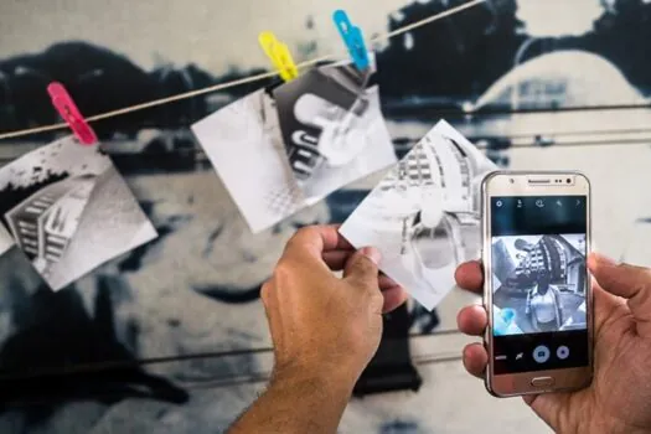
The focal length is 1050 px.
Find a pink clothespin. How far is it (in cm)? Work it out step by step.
Position in the image: (71, 113)
Opposite edges: (50, 83), (92, 144)
Apparent span = sqrt((92 - 50)**2 + (144 - 83)**2) = 74 px
True span ~ 6.2 cm
Depth = focal length * true span / apparent span = 1050 * 6.2 / 74 = 88.0 cm
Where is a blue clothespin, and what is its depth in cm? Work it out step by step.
Position in the image: (352, 40)
Opposite edges: (337, 10), (366, 68)
Apparent span = sqrt((366 - 337)**2 + (68 - 10)**2) = 65 px
True span ~ 5.6 cm
Depth = focal length * true span / apparent span = 1050 * 5.6 / 65 = 90.5 cm
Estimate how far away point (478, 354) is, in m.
0.87
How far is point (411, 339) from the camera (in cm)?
94.8
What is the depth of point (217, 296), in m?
0.93
